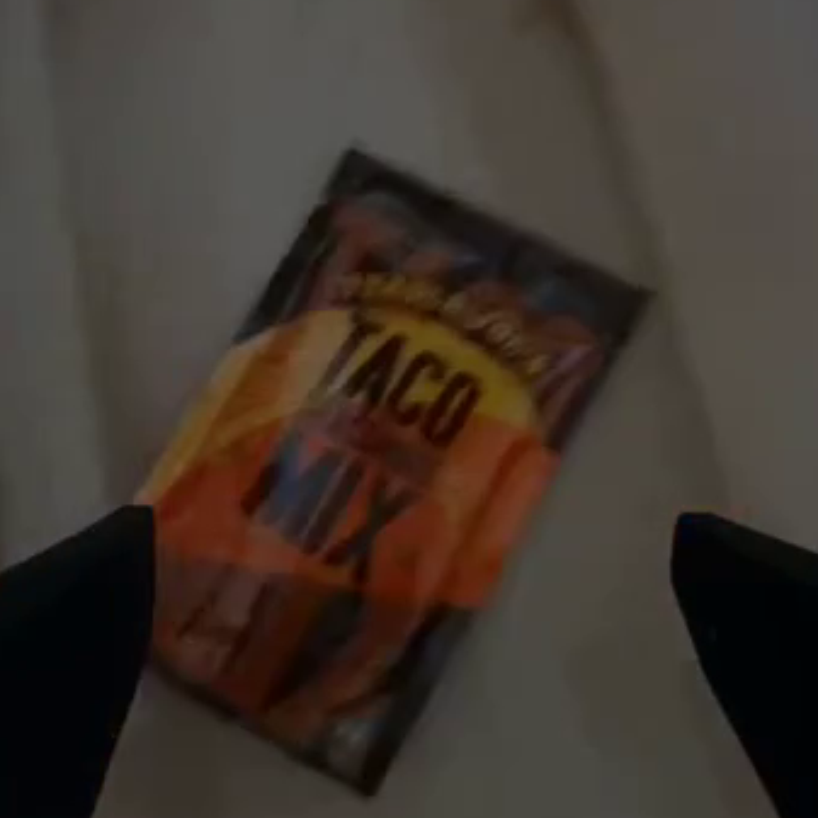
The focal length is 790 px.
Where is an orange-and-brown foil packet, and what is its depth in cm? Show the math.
Position in the image: (343, 486)
Opposite edges: (220, 708), (498, 224)
Apparent size = √((498 - 220)² + (708 - 224)²) = 558 px
True size ≈ 12.5 cm
Depth = focal length × true size / apparent size = 790 × 12.5 / 558 = 17.7 cm
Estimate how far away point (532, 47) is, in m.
0.201
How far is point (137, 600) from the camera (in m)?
0.096
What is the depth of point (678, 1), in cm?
20.1
